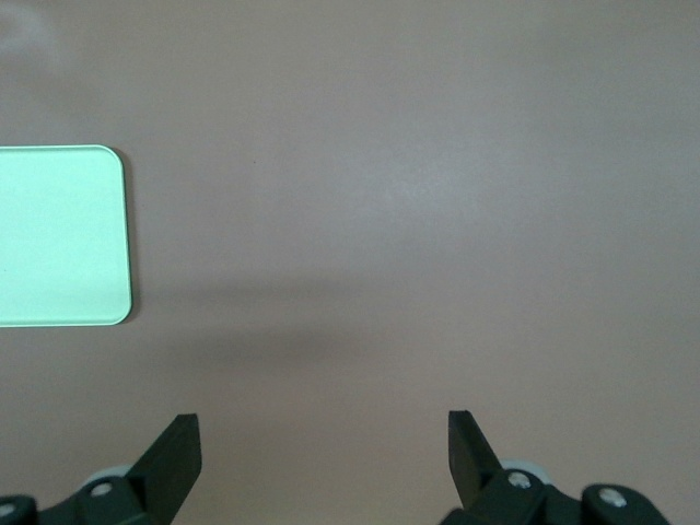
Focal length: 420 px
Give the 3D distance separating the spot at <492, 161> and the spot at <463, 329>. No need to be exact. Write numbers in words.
Twenty-five centimetres.
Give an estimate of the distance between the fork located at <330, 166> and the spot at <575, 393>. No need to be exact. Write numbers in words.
Not found.
